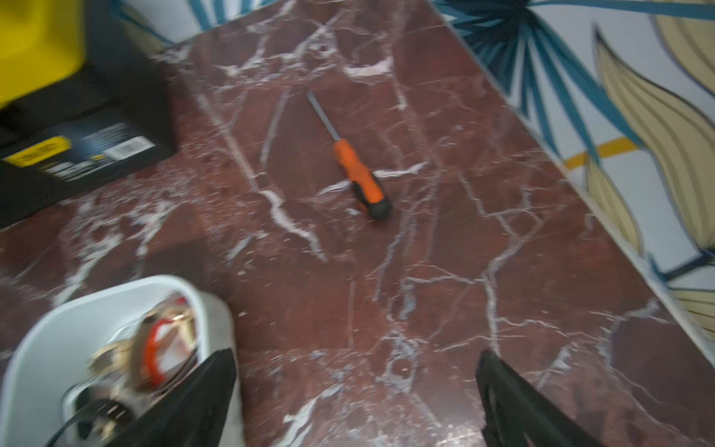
To land the fingertips on the orange screwdriver at pixel (358, 178), translate the gripper 0.01 m to the right, 0.01 m up and 0.19 m forward.
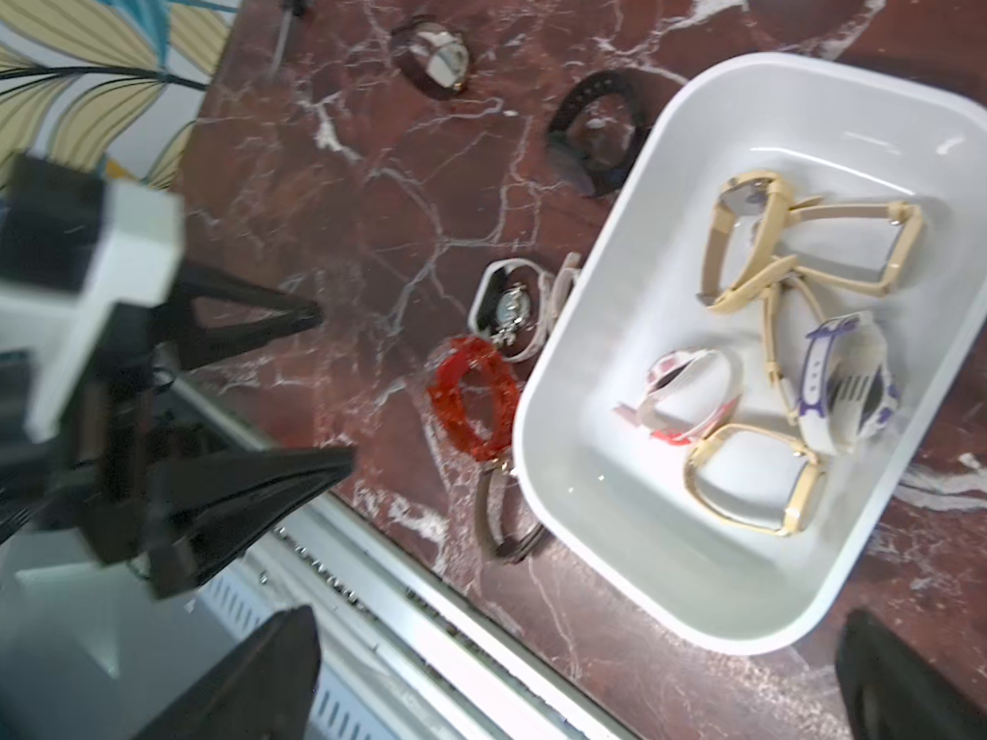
To land the fingertips on the dark brown watch at pixel (436, 54), translate the gripper 0.10 m to the left, 0.08 m up and 0.40 m forward.
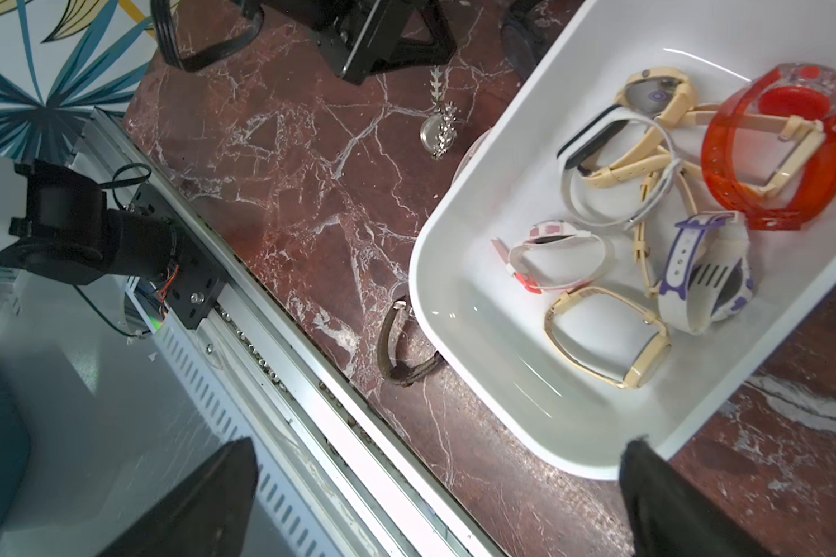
To land the fingertips on the white storage box at pixel (717, 13), translate the gripper 0.16 m to the right, 0.10 m up and 0.18 m forward.
